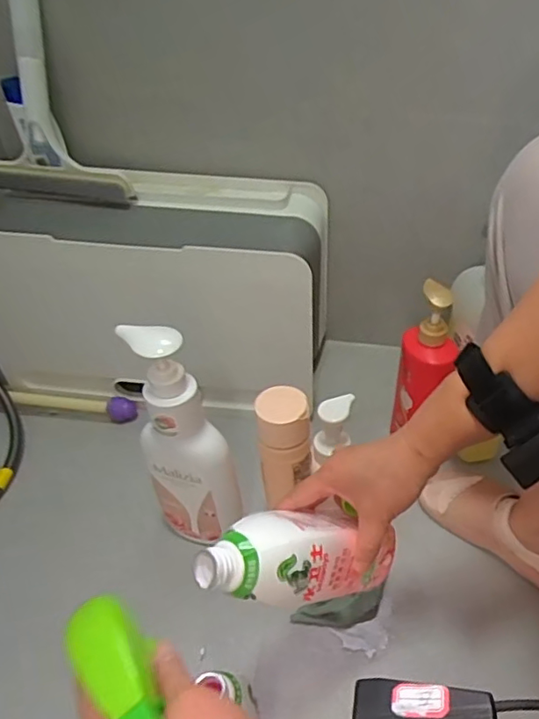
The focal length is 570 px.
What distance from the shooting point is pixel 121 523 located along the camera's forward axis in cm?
79.1

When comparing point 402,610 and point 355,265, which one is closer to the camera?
point 402,610

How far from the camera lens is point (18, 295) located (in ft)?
2.83

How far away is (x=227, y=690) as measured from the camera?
417mm

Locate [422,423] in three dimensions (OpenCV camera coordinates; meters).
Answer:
(0.113, 0.048, 0.407)

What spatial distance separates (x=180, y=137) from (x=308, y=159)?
190 millimetres

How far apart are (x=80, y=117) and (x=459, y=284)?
0.56m

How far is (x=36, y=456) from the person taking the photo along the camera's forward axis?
0.87 m

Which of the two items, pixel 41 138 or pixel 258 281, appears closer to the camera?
pixel 258 281

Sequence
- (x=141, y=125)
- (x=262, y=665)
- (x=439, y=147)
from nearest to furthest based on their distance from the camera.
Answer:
(x=262, y=665)
(x=439, y=147)
(x=141, y=125)

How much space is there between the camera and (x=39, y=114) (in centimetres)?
86.5

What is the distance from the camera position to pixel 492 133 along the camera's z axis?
776 mm

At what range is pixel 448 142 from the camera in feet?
2.56

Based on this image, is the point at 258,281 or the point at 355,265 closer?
the point at 258,281

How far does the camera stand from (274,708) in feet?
1.83

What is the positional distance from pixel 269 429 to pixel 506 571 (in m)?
0.36

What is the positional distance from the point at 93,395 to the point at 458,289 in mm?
572

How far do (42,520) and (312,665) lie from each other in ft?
1.37

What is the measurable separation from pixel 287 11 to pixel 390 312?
0.46 meters

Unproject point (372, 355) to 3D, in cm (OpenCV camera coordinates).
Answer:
(18.4, -0.4, 100.4)

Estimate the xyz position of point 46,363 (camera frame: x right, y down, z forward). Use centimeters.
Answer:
(-33.2, 1.5, 92.4)

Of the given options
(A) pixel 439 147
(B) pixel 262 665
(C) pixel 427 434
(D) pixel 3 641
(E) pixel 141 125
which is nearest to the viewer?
(C) pixel 427 434

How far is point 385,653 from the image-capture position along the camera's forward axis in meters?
0.60
